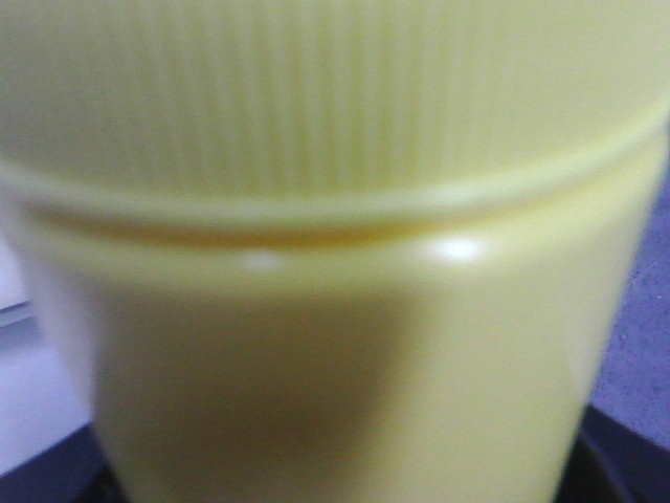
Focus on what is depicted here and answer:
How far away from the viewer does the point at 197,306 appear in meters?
0.058

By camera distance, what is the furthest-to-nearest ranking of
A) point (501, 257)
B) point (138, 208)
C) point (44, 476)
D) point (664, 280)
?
point (664, 280)
point (501, 257)
point (138, 208)
point (44, 476)

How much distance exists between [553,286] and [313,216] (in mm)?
79

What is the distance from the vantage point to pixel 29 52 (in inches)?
3.19

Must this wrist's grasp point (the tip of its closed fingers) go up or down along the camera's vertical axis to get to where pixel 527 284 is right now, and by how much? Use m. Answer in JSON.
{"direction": "up", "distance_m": 0.023}

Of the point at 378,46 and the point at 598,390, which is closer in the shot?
the point at 378,46

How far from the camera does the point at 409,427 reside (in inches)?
2.79

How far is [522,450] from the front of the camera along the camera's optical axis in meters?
0.069

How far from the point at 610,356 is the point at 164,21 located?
1.256 feet

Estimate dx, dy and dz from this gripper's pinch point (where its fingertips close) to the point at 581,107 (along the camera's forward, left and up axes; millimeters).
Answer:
(22, -64, 67)

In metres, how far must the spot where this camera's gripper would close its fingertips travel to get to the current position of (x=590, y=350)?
0.084

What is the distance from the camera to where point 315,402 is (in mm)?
51

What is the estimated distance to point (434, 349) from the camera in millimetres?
62

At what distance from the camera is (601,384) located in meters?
0.351

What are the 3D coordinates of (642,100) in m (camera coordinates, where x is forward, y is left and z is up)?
(0.178, -0.106, 0.048)

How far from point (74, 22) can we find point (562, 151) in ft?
0.376

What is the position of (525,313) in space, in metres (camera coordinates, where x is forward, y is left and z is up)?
(0.095, -0.036, -0.014)

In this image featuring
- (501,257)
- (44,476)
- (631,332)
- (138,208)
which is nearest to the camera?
(44,476)

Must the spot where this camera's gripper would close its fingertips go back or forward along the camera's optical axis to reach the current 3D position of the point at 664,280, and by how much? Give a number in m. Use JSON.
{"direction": "forward", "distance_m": 0.330}

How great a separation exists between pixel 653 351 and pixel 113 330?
456 millimetres

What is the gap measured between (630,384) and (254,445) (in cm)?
39.2

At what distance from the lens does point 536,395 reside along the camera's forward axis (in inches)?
2.89

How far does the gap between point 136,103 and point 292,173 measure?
0.025 meters

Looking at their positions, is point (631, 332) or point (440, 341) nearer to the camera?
point (440, 341)

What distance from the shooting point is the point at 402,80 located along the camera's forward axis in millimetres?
80

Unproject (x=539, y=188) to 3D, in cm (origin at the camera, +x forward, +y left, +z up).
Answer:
(12.4, -5.0, 1.2)

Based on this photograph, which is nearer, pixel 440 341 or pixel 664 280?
pixel 440 341
